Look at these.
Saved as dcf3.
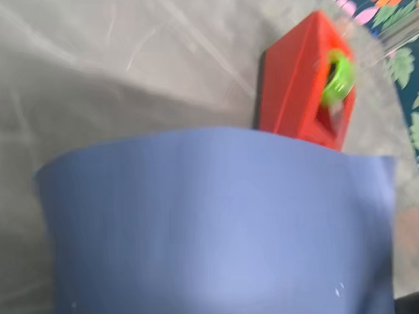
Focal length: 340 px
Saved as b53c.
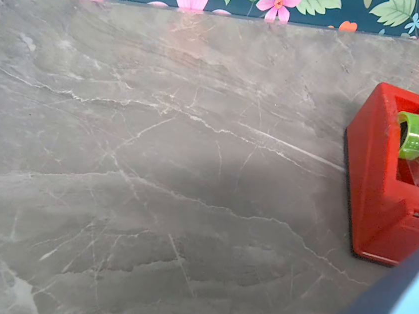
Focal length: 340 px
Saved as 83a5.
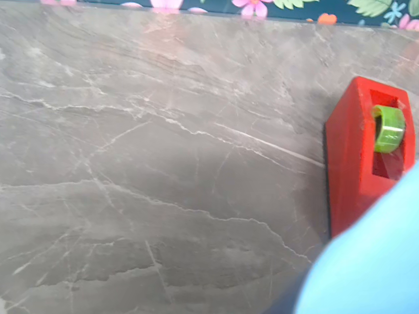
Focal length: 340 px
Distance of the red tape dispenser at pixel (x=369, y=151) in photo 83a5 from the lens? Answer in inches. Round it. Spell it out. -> eleven inches
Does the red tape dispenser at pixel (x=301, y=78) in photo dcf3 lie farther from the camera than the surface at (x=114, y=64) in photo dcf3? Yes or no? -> yes
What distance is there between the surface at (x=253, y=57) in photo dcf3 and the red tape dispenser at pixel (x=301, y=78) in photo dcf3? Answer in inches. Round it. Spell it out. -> three inches
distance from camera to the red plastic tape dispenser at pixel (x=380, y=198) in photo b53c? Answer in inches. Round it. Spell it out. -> ten inches
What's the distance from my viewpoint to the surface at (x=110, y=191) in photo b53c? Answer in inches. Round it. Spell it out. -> eleven inches
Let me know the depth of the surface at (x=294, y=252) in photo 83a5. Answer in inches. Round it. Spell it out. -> eleven inches
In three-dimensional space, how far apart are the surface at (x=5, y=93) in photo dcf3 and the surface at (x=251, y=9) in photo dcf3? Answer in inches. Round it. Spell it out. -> ten inches
